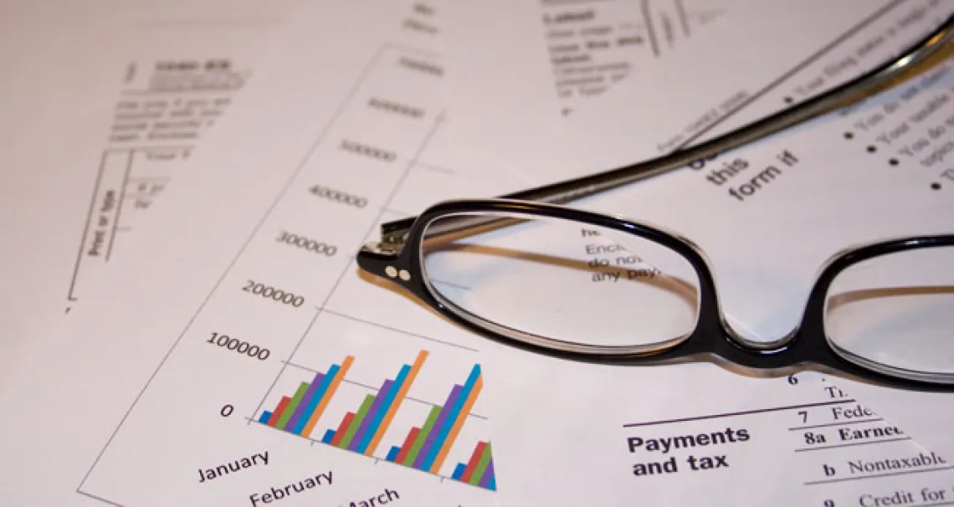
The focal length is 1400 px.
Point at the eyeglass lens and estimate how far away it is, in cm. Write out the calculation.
Location: (562, 279)
Edges: (421, 253), (697, 306)
Size in the image = sqrt((697 - 421)^2 + (306 - 253)^2) = 281 px
Physical size ≈ 4.8 cm
Depth = focal length * physical size / size in the image = 1400 * 4.8 / 281 = 23.9 cm
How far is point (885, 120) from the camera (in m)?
0.258
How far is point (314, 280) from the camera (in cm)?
24.0
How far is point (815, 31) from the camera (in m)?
0.276
